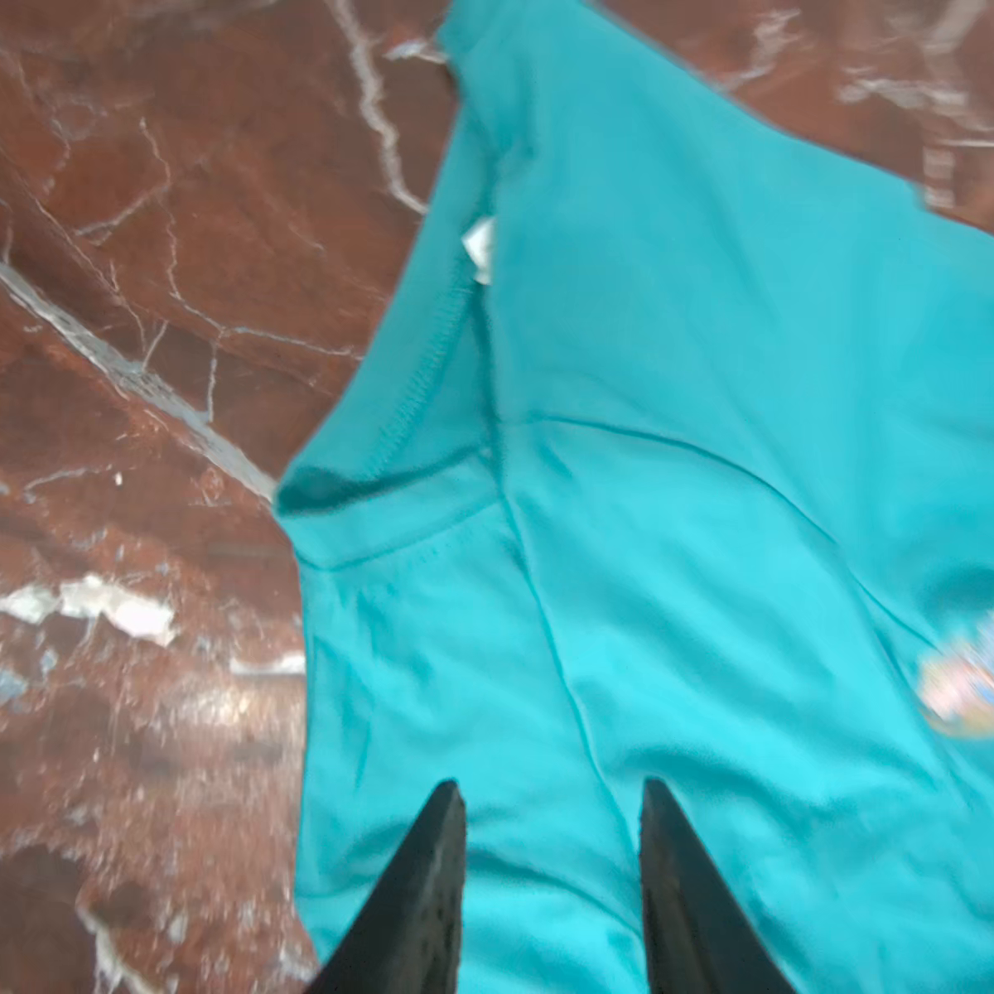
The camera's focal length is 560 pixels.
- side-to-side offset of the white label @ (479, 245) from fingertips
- Left 1.9 cm.
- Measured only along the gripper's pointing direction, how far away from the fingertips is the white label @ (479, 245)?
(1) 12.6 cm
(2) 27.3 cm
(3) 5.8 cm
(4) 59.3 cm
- (1)
